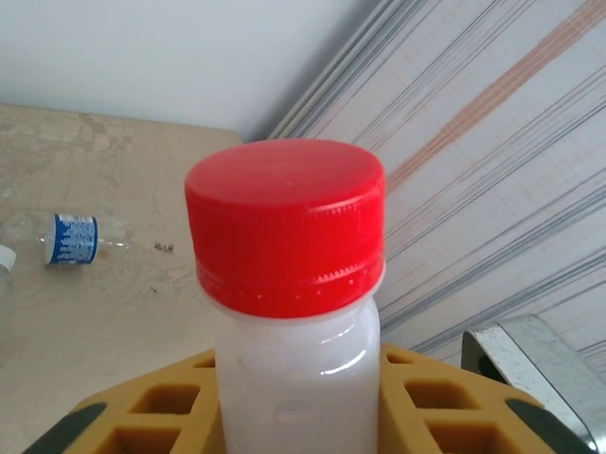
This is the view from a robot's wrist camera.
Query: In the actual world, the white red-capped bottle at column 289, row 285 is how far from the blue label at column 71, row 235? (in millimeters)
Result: about 426 mm
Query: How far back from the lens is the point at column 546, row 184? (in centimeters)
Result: about 58.0 cm
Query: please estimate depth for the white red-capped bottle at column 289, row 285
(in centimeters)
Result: about 5.0 cm
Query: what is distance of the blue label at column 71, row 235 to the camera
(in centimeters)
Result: about 39.8 cm
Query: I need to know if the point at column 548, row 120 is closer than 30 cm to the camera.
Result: no
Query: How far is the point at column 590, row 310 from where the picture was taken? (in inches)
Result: about 22.1 in
